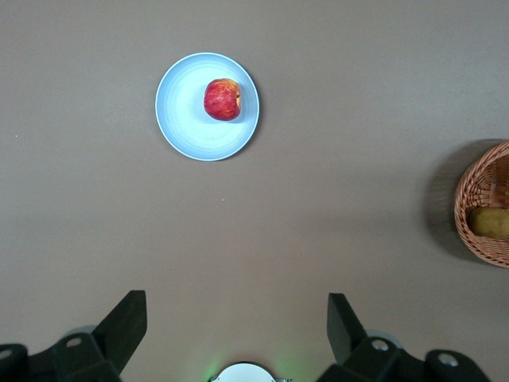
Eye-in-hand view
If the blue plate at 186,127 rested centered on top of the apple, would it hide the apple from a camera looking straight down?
yes

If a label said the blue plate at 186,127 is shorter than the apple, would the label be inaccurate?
yes

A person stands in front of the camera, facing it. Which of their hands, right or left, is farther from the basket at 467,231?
right

